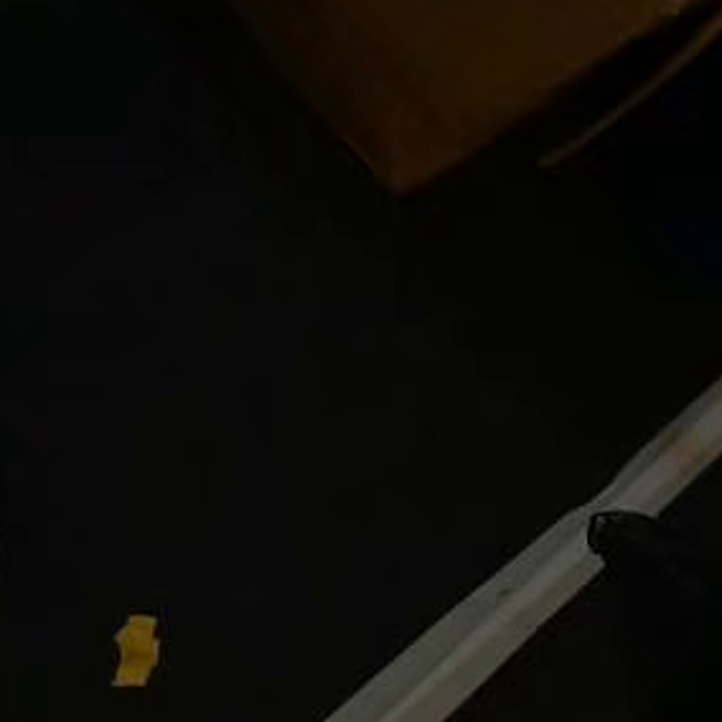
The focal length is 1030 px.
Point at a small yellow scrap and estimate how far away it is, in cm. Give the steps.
Location: (141, 649)
Edges: (135, 688), (139, 617)
Apparent span = √((139 - 135)² + (688 - 617)²) = 71 px
Real span ≈ 3.8 cm
Distance = focal length · real span / apparent span = 1030 · 3.8 / 71 = 55.1 cm
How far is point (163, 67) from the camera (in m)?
0.606
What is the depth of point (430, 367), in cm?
62.4
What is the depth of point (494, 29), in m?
0.450
